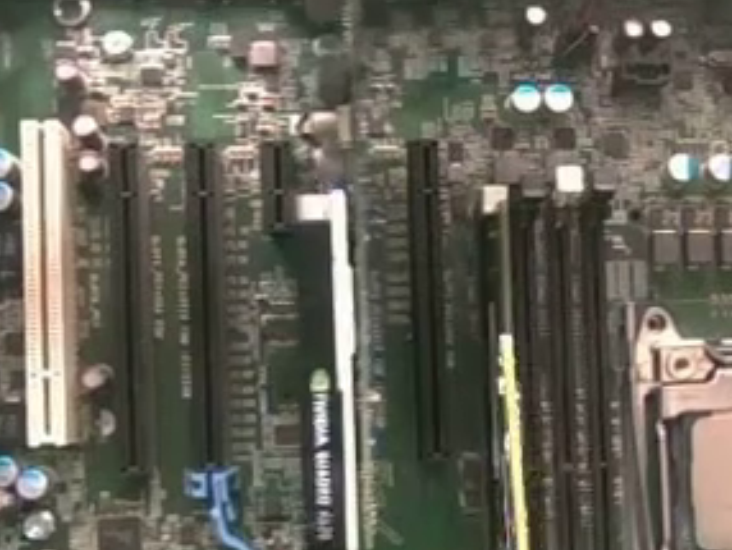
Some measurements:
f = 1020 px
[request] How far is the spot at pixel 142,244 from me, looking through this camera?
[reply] The camera is 11 inches from the spot at pixel 142,244.
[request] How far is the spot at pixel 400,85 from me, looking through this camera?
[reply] The camera is 12 inches from the spot at pixel 400,85.
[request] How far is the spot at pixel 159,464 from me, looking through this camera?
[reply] The camera is 11 inches from the spot at pixel 159,464.
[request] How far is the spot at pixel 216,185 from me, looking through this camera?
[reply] The camera is 11 inches from the spot at pixel 216,185.
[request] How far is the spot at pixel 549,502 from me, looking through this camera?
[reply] The camera is 11 inches from the spot at pixel 549,502.
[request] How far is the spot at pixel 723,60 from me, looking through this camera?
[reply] The camera is 12 inches from the spot at pixel 723,60.
